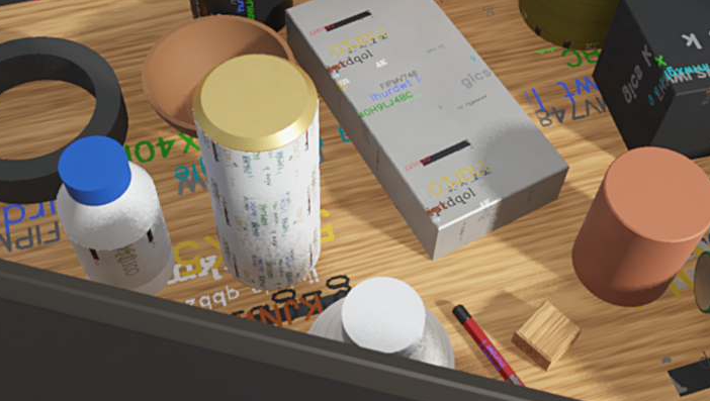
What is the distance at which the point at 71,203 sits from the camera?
1.376 feet

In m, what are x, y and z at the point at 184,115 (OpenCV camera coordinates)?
(-0.100, -0.050, 0.540)

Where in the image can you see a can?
[262,167]

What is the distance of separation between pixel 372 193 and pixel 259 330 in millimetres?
257

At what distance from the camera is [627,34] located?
0.514m

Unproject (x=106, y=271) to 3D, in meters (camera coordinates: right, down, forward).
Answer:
(-0.122, 0.035, 0.450)

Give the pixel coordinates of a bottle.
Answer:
[113, 217]

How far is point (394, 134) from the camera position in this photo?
50.0cm

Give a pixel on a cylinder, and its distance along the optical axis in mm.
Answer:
[642,225], 429 mm

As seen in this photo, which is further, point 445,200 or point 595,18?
point 595,18

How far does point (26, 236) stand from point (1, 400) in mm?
215

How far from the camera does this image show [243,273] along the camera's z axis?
47.1 cm

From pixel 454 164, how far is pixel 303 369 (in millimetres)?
242

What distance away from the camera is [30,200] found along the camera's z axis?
50.8cm

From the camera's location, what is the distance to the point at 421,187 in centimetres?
48.2

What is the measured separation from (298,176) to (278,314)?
0.104 metres

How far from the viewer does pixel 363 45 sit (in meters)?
0.534

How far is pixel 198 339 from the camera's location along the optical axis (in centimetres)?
27.2
